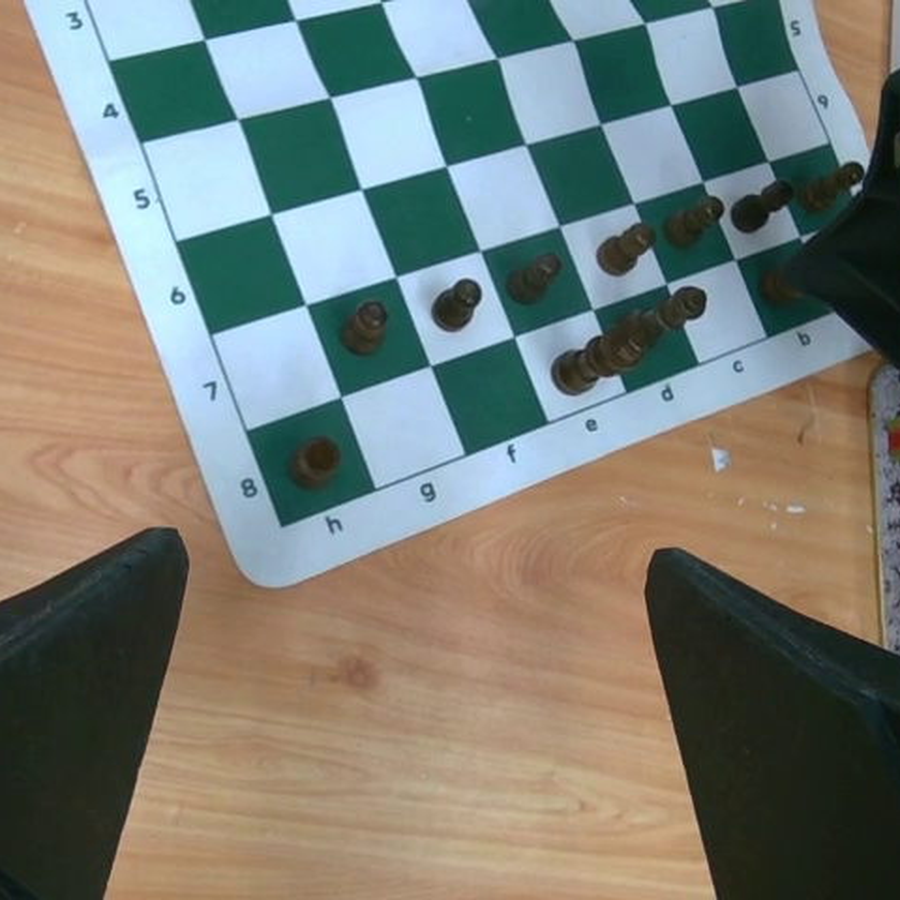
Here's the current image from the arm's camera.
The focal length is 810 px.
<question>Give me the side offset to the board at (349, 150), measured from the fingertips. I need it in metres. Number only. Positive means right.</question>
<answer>-0.029</answer>
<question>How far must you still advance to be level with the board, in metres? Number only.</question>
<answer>0.211</answer>
